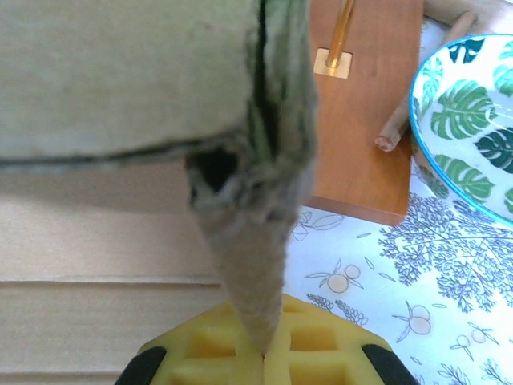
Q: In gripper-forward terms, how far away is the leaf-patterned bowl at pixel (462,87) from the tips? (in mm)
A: 136 mm along the approach axis.
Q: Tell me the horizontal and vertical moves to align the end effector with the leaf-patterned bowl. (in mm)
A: Slide 129 mm right and 49 mm up.
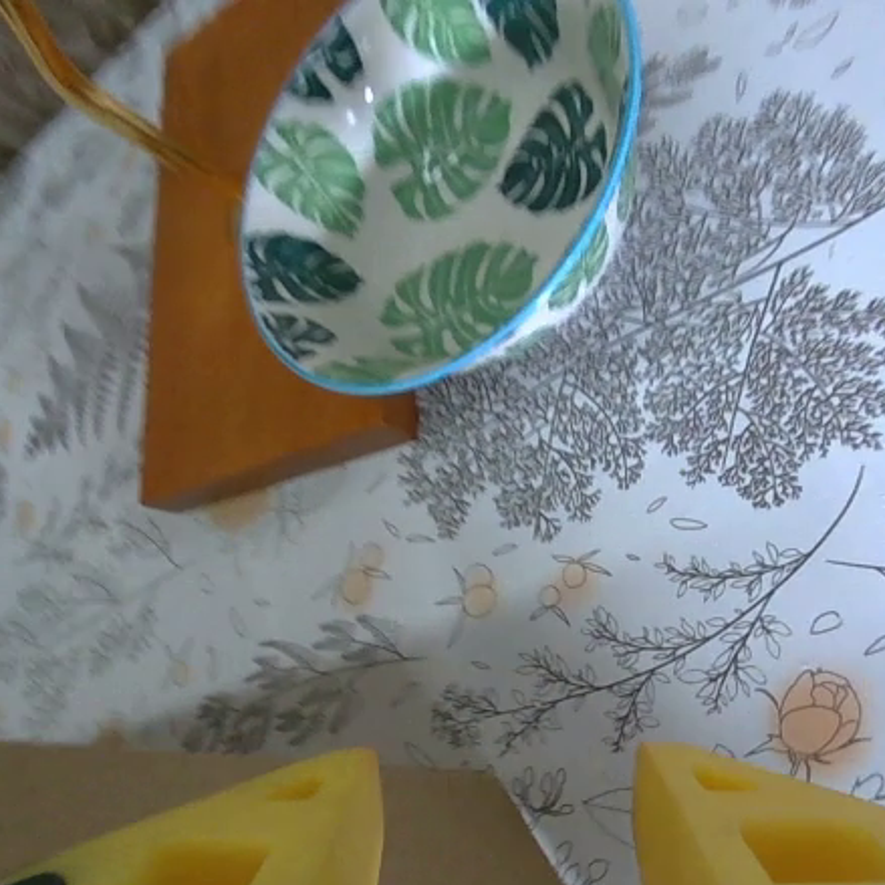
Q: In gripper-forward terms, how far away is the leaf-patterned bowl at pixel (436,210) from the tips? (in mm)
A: 187 mm along the approach axis.
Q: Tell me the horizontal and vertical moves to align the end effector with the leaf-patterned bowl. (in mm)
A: Slide 19 mm left and 45 mm up.
